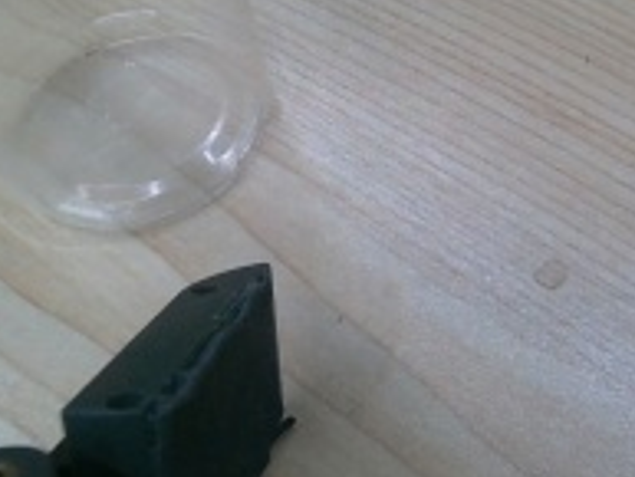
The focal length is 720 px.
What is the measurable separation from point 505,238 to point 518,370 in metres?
0.023

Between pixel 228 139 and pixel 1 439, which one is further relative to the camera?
pixel 228 139

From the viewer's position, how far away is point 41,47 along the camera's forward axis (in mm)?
153

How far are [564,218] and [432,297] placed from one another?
26mm

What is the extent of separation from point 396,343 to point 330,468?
0.020 metres

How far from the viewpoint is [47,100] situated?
0.476 feet

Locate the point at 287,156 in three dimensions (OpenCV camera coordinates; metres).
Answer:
(-0.004, -0.014, 0.129)

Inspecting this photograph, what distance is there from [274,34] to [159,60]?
0.022 m

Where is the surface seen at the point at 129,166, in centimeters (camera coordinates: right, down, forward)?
(-3.1, -1.2, 13.3)

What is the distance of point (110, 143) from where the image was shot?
0.137 metres

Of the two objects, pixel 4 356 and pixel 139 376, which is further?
pixel 4 356

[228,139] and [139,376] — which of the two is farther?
[228,139]

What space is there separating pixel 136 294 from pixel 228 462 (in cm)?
4.8

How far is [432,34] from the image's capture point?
0.140 meters

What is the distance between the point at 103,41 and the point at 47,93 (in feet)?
0.051

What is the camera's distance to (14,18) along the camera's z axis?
0.159 meters

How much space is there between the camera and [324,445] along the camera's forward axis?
0.101m

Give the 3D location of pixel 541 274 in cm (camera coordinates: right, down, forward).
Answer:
(3.5, 0.6, 10.9)

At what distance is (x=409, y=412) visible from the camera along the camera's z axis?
0.101 m

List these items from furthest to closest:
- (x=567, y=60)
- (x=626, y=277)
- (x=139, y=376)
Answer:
(x=567, y=60), (x=626, y=277), (x=139, y=376)

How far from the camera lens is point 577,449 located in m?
0.094

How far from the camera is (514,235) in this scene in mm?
113

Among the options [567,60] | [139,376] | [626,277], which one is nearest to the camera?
[139,376]
